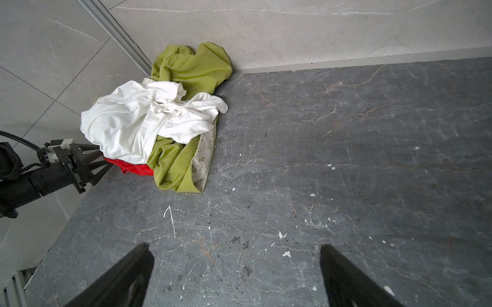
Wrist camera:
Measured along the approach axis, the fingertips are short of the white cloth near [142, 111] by 0.359 metres.
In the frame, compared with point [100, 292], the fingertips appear higher.
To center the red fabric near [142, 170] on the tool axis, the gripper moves 0.231 metres to the left and 0.144 metres down.
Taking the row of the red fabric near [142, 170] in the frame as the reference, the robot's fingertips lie below it.
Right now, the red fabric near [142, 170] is 0.414 metres from the gripper tips.
